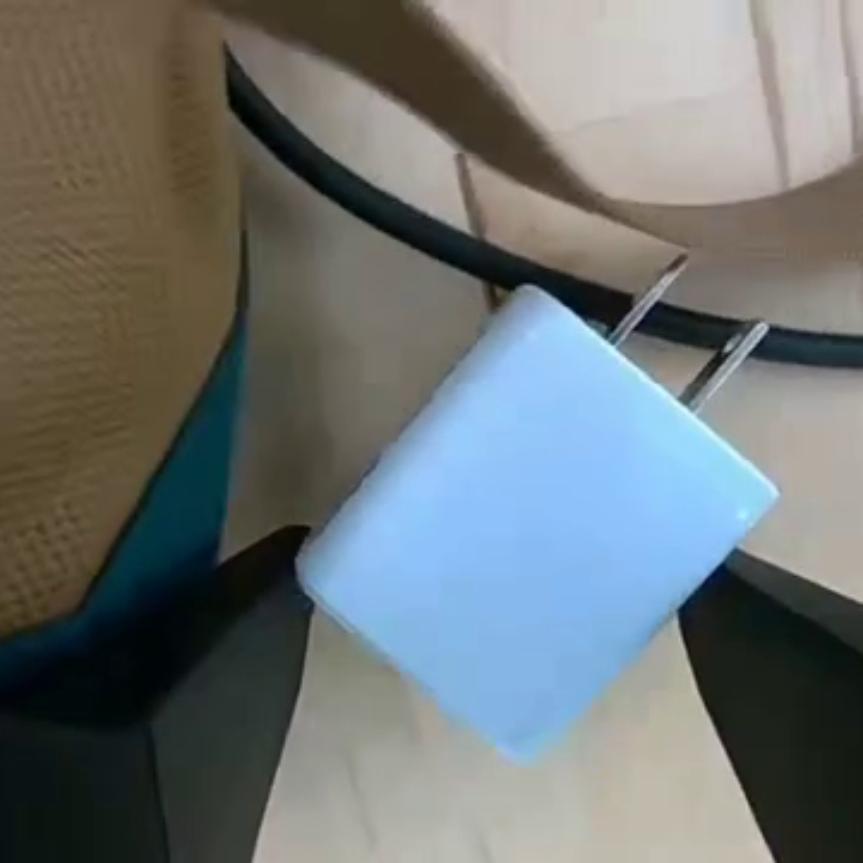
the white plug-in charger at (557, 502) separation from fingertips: 0.03 meters.
